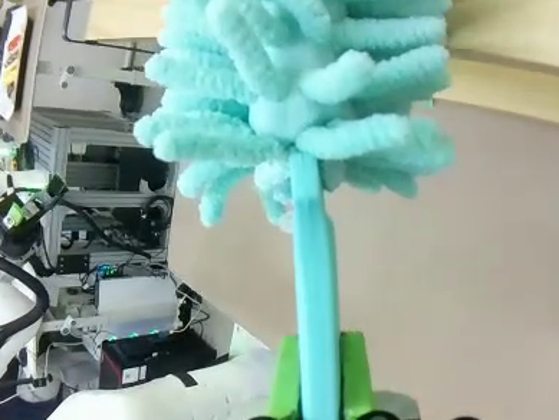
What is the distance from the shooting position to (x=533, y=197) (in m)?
0.44

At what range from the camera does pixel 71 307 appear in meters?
2.14

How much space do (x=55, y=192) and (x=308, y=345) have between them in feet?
2.57

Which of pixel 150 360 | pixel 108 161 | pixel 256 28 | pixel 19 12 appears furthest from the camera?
pixel 108 161

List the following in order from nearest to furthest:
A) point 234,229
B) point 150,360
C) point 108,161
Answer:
point 234,229
point 150,360
point 108,161

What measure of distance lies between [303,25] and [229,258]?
71.1 centimetres

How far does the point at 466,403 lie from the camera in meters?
0.49

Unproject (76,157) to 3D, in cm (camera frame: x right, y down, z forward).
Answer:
(-103.5, -27.3, 250.0)

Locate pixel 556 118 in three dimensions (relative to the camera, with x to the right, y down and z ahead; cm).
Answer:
(16.2, -5.5, 27.0)

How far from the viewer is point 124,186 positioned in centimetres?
248.5

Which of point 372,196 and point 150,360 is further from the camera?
point 150,360

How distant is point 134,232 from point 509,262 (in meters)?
2.03

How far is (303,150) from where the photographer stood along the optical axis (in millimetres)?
115

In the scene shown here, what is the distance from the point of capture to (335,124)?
0.370 feet

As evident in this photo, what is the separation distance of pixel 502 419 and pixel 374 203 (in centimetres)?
27.9

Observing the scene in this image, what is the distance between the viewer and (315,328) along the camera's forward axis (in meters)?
0.11

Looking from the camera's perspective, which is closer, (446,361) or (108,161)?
(446,361)

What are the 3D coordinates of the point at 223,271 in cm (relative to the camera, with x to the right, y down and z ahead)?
(-9.0, 9.7, 81.7)

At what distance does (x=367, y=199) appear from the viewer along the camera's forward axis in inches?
23.52

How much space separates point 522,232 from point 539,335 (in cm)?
10.0

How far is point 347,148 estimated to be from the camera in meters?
0.11

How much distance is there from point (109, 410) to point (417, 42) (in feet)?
2.23

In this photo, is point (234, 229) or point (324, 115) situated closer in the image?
point (324, 115)
